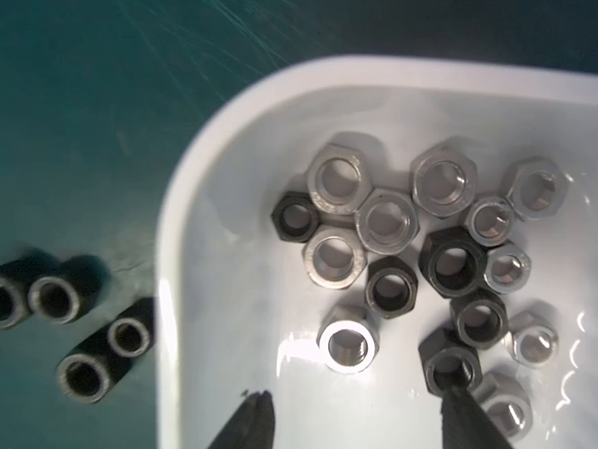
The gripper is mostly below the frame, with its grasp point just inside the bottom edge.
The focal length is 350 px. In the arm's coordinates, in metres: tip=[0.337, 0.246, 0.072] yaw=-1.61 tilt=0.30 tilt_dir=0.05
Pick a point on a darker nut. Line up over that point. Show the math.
Darker nut: at (393, 283)
Spot straight below the gripper: (353, 335)
Gap right in the picture ≈ 0.016 m
Gap up in the picture ≈ 0.022 m
Picture right, in the arm's axes = (cos(yaw), sin(yaw)) = (cos(-1.61), sin(-1.61)) = (-0.039, -0.999)
Picture up, in the arm's axes = (-sin(yaw), cos(yaw)) = (0.999, -0.039)
Move = gap right × picture right + gap up × picture up = 0.016 × (-0.039, -0.999) + 0.022 × (0.999, -0.039) = (0.021, -0.017) m
Target = tip + move = (0.337, 0.246) + (0.021, -0.017) = (0.358, 0.229) m
Length of the move = √(0.021² + (-0.017)²) = 0.027 m
Lined up to begin with (within 0.02 m)? 0.027 ≥ 0.02, so no
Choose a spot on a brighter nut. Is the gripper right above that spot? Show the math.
Brighter nut: at (337, 174)
Spot straight below the gripper: (353, 335)
Gap right in the picture ≈ -0.006 m
Gap up in the picture ≈ 0.063 m
Picture right, in the arm's axes = (cos(yaw), sin(yaw)) = (cos(-1.61), sin(-1.61)) = (-0.039, -0.999)
Picture up, in the arm's axes = (-sin(yaw), cos(yaw)) = (0.999, -0.039)
Move = gap right × picture right + gap up × picture up = -0.006 × (-0.039, -0.999) + 0.063 × (0.999, -0.039) = (0.063, 0.004) m
Target = tip + move = (0.337, 0.246) + (0.063, 0.004) = (0.400, 0.250) m
Length of the move = √(0.063² + 0.004²) = 0.063 m
Lined up (within 0.02 m)? 0.063 ≥ 0.02, so no
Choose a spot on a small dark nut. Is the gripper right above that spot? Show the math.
Small dark nut: at (295, 214)
Spot straight below the gripper: (353, 335)
Gap right in the picture ≈ -0.024 m
Gap up in the picture ≈ 0.048 m
Picture right, in the arm's axes = (cos(yaw), sin(yaw)) = (cos(-1.61), sin(-1.61)) = (-0.039, -0.999)
Picture up, in the arm's axes = (-sin(yaw), cos(yaw)) = (0.999, -0.039)
Move = gap right × picture right + gap up × picture up = -0.024 × (-0.039, -0.999) + 0.048 × (0.999, -0.039) = (0.049, 0.022) m
Target = tip + move = (0.337, 0.246) + (0.049, 0.022) = (0.386, 0.268) m
Length of the move = √(0.049² + 0.022²) = 0.054 m
Lined up (within 0.02 m)? 0.054 ≥ 0.02, so no
